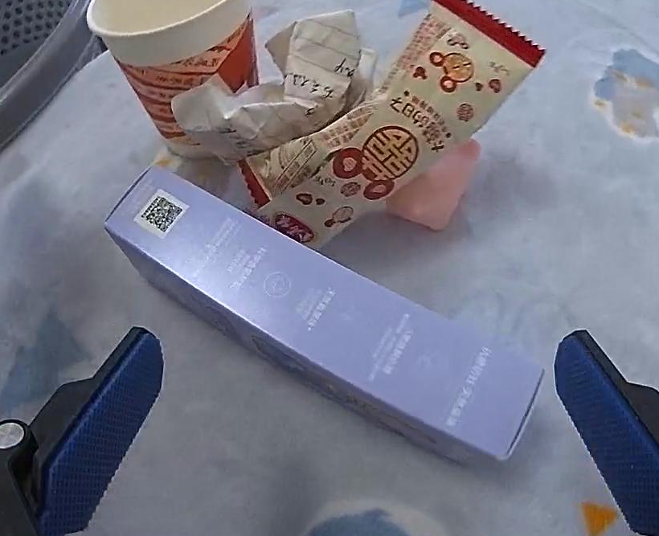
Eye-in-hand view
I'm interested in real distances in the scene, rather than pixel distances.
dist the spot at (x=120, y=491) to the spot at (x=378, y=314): 4.7 inches
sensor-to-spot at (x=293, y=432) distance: 6.8 inches
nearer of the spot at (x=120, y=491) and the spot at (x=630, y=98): the spot at (x=120, y=491)
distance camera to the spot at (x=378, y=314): 5.7 inches
